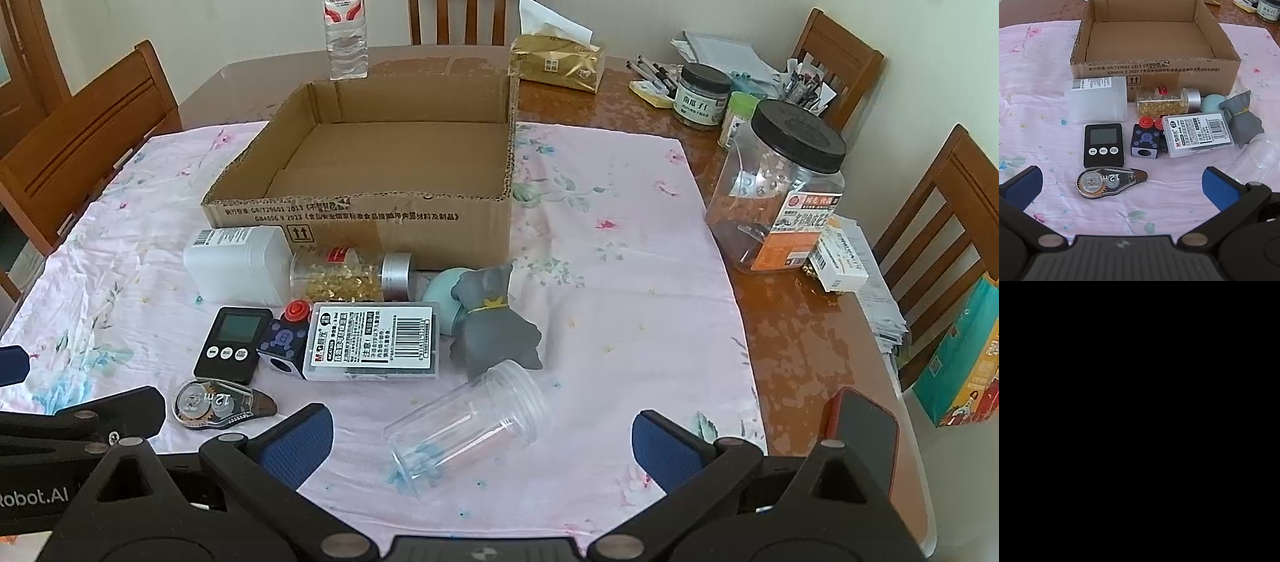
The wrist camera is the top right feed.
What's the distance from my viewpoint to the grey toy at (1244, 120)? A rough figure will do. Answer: about 31 centimetres
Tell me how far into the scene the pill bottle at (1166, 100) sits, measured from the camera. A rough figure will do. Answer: about 33 centimetres
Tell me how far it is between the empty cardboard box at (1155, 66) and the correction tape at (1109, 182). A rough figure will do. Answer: about 17 centimetres
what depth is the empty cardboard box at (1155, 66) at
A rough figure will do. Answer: about 33 centimetres
